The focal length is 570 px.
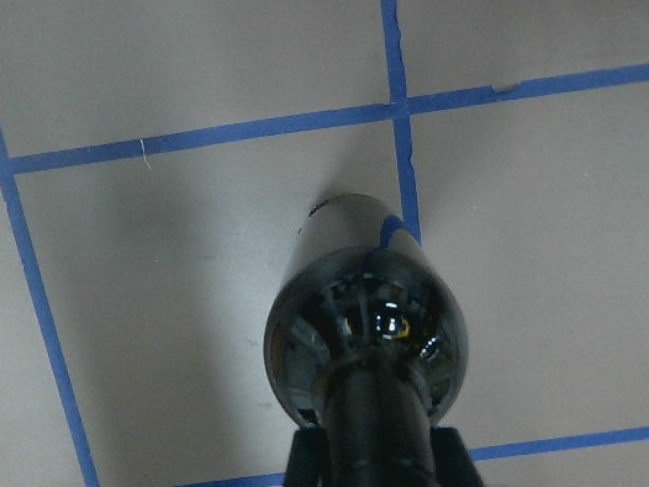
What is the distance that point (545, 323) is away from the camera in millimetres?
365

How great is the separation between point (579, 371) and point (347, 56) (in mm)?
252

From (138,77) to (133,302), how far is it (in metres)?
0.140

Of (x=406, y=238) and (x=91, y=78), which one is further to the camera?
(x=91, y=78)

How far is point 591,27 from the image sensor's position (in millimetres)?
320

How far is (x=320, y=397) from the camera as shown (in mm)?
168

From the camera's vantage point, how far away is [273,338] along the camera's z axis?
19.4 cm

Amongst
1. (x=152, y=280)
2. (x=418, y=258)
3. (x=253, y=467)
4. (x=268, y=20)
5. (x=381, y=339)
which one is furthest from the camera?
(x=253, y=467)

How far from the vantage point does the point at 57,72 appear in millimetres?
333

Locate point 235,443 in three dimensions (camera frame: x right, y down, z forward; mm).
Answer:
(-61, 137, 392)

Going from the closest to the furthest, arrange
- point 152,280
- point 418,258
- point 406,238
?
point 418,258
point 406,238
point 152,280

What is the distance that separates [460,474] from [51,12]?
0.326 metres

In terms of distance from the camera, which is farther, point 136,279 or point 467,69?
point 136,279

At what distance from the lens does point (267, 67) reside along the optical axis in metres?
0.330

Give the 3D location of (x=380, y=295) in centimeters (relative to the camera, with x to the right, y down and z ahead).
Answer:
(1.8, 1.6, 17.8)

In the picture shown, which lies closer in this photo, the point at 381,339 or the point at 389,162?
the point at 381,339

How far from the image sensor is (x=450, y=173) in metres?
0.342

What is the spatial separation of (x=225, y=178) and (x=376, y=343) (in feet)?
0.668

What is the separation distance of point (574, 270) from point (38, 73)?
0.343 meters

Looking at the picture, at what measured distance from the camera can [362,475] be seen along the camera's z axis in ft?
0.394

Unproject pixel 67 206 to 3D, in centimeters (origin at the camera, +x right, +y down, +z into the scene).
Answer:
(-15.7, -2.3, 35.3)

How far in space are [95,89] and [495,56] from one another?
232 millimetres

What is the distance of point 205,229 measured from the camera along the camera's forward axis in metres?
0.354
